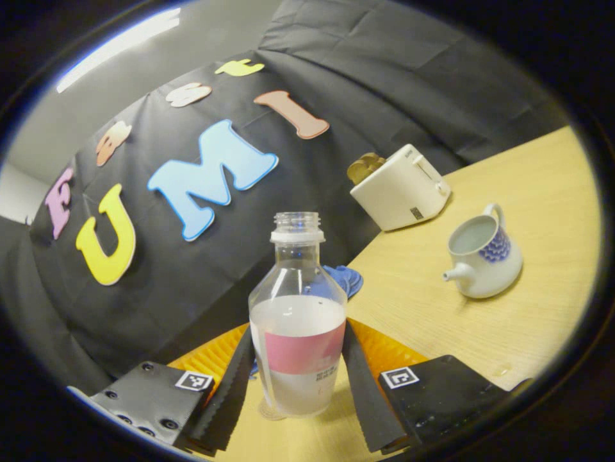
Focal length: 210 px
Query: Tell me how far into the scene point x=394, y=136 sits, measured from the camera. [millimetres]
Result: 645
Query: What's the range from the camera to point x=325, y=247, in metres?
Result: 0.598
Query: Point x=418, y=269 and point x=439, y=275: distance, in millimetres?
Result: 56
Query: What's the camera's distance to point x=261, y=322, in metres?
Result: 0.100
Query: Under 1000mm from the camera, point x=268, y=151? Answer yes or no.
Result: Yes
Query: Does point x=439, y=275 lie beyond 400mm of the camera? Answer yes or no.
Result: No
